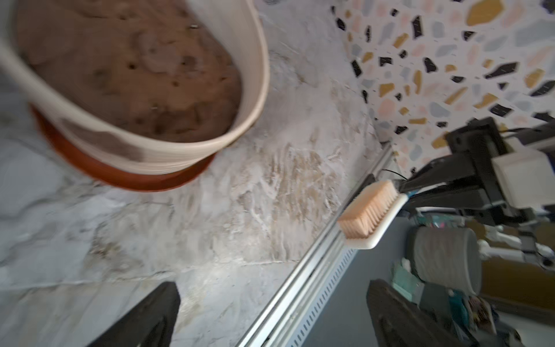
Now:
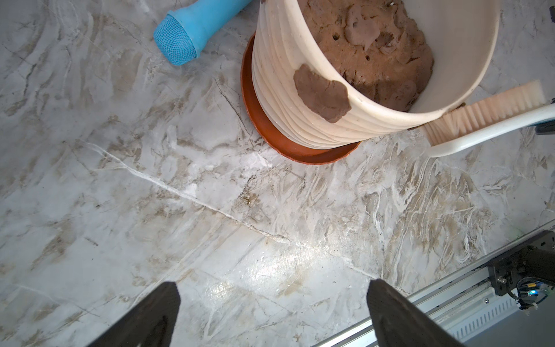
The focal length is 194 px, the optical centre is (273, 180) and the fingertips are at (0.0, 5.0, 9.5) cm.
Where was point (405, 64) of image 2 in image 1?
[217, 84]
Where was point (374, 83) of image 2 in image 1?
[191, 106]
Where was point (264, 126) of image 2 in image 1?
[95, 165]
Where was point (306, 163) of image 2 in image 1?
[165, 190]
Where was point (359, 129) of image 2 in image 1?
[177, 160]
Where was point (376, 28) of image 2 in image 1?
[176, 54]
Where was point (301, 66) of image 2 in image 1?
[63, 120]
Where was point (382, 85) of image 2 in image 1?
[200, 107]
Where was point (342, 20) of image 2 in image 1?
[136, 47]
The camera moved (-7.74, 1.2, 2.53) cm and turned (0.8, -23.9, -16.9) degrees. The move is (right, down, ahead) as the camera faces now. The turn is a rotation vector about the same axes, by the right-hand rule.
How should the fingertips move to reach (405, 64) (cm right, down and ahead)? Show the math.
Same point in image 1: (217, 84)
Lens distortion: small
With the camera's turn undone = (217, 84) rotated by (-0.8, 23.9, 16.9) degrees = (328, 87)
Parallax in x = 328 - 405 = -77 px
Pixels from centre = 328 - 273 = 55 px
Depth = (focal length * move right - pixels from centre * move ahead) / parallax = (194 * (-7.74) - 55 * 2.53) / (-77) = (-1501.56 - 139.15) / (-77) = -1640.71 / (-77) = 21.3 cm
Right of the camera: about 14.6 cm
Down from the camera: about -12.0 cm
From the fingertips = (right, down, depth) - fingertips = (14.6, -12.0, 21.3) - (0.0, 5.0, 9.5) = (14.6, -17.0, 11.8) cm
Between the fingers? no
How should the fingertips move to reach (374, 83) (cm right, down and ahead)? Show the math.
Same point in image 1: (191, 106)
Lens distortion: small
With the camera's turn undone = (191, 106) rotated by (-0.8, 23.9, 16.9) degrees = (298, 105)
Parallax in x = 298 - 374 = -76 px
Pixels from centre = 298 - 273 = 25 px
Depth = (focal length * move right - pixels from centre * move ahead) / parallax = (194 * (-7.74) - 25 * 2.53) / (-76) = (-1501.56 - 63.25) / (-76) = -1564.81 / (-76) = 20.6 cm
Right of the camera: about 10.7 cm
Down from the camera: about -9.7 cm
From the fingertips = (right, down, depth) - fingertips = (10.7, -9.7, 20.6) - (0.0, 5.0, 9.5) = (10.7, -14.7, 11.1) cm
Between the fingers? no
